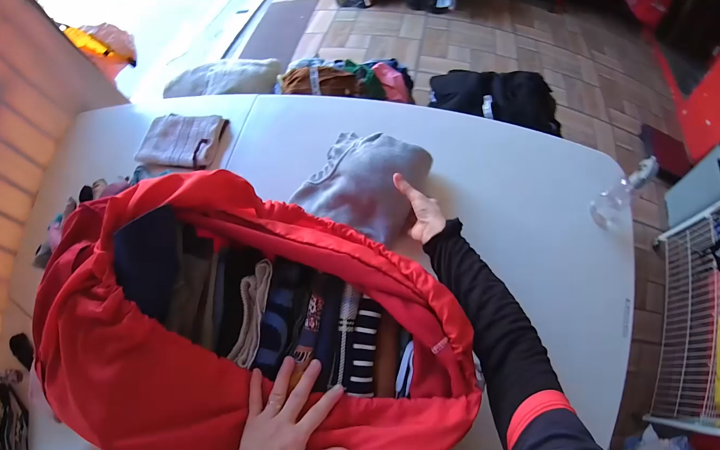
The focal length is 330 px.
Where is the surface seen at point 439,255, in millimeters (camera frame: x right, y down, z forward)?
(108, 40, 436)

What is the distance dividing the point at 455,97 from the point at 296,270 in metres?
0.807

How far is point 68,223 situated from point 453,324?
1.494ft

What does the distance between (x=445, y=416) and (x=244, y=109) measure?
2.510 ft

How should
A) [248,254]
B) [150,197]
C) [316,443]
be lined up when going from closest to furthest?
[316,443], [150,197], [248,254]

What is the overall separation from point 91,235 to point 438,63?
1854mm

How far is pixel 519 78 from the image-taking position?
2.890 ft

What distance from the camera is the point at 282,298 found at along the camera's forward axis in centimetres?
35.1

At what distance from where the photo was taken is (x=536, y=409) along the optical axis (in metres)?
0.232

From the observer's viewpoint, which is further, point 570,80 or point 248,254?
point 570,80

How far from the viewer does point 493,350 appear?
33.4 centimetres

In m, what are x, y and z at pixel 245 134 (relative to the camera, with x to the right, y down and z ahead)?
(-0.265, -0.217, 0.724)

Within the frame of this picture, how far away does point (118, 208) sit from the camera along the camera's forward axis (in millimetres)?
277

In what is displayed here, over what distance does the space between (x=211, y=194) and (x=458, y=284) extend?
12.46 inches

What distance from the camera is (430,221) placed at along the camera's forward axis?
18.38 inches

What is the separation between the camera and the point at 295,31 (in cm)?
194.7

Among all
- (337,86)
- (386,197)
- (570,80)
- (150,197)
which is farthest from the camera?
(570,80)

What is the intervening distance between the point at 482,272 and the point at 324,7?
2.378m

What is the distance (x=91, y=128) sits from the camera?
1068 mm

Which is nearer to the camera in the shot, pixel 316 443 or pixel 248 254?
pixel 316 443

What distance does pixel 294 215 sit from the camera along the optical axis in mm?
402

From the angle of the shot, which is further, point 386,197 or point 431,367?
point 386,197

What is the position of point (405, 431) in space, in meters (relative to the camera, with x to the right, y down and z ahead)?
(0.045, 0.195, 0.267)
